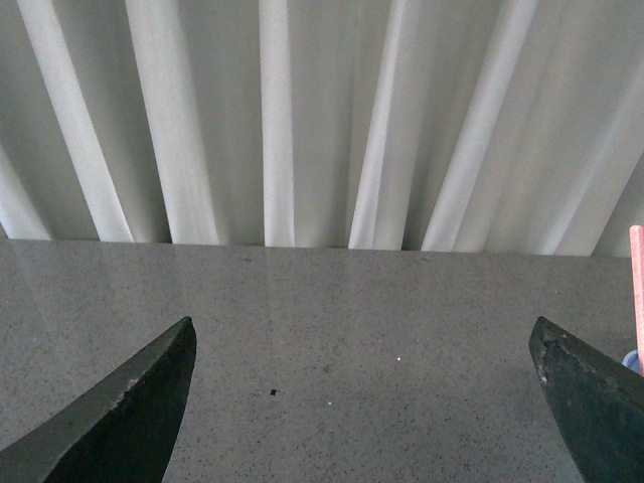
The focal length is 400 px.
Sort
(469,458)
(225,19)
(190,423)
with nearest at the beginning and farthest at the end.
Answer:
(469,458) → (190,423) → (225,19)

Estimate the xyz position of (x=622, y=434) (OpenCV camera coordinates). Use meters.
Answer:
(0.054, 0.034, 0.072)

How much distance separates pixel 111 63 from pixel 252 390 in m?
0.45

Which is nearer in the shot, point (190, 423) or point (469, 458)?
point (469, 458)

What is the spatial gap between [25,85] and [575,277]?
83.4cm

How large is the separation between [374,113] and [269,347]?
320 millimetres

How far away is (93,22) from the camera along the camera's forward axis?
484 millimetres

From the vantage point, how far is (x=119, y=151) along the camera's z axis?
1.850 ft

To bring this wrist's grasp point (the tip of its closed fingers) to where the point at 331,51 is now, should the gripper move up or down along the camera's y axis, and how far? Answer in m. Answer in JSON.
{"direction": "up", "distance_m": 0.266}

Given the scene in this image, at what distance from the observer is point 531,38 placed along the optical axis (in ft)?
1.53

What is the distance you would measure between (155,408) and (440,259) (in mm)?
600

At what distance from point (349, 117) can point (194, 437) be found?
1.420 feet

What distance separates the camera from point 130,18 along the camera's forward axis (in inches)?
18.24

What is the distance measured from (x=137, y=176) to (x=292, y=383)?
1.292 ft

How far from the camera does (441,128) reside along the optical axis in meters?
0.57

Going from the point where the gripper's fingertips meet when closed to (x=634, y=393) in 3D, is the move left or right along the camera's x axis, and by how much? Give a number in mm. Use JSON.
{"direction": "right", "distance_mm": 46}

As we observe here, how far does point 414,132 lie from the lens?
534mm

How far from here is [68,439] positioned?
6.1 cm

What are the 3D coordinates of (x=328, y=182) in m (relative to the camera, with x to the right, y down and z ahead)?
(0.011, -0.098, 0.606)

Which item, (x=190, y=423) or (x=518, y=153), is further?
(x=518, y=153)

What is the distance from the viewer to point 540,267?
0.62 metres

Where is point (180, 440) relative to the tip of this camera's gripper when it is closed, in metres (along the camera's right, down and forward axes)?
(-0.139, 0.156, 0.266)

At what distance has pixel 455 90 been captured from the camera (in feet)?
1.76

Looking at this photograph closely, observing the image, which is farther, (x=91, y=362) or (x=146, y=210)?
(x=146, y=210)

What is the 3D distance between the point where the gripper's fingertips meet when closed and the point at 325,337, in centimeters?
39.1

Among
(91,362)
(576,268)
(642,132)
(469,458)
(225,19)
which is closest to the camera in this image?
(469,458)

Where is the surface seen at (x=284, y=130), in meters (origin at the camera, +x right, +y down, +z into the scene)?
(-0.049, -0.156, 0.534)
